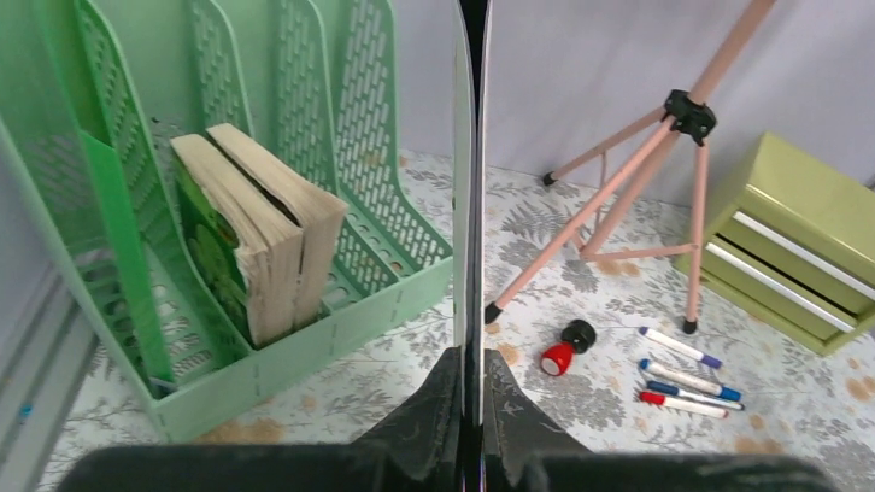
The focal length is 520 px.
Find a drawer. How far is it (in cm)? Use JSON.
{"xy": [841, 290], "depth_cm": 73.7}
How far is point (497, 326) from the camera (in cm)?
64.7
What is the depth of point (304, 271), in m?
0.423
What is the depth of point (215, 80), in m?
0.453
